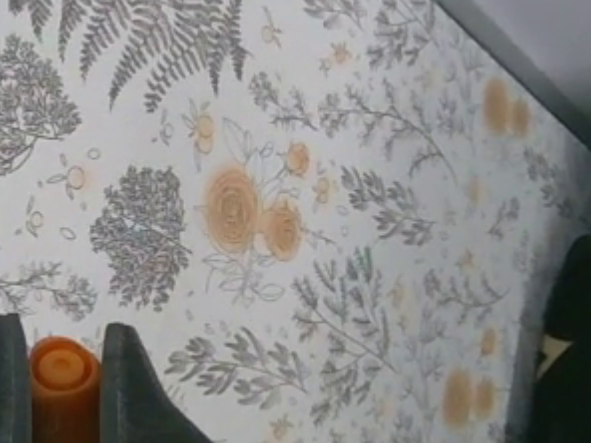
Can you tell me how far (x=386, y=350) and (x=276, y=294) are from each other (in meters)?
0.114

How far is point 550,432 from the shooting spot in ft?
2.171

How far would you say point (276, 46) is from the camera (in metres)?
0.439

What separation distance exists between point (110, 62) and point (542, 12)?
1.231 feet

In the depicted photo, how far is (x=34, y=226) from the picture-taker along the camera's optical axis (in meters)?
0.316

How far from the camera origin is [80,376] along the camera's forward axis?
12.0cm

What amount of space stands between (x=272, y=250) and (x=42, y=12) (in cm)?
17.3

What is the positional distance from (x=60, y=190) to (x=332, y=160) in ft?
0.622

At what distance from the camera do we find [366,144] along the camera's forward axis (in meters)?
0.508

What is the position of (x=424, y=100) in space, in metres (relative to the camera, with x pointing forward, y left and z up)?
(0.561, -0.074, 0.074)

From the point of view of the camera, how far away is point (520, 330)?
0.682m

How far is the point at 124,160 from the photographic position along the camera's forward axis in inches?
13.94

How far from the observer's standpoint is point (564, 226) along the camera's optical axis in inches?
29.48

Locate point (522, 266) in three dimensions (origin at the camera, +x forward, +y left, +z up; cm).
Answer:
(68.4, -15.9, -3.3)

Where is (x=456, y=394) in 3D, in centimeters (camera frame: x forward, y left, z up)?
(60.2, -10.0, -11.4)

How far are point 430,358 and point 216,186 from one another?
0.754ft

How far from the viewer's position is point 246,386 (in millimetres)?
423

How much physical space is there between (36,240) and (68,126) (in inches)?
1.86
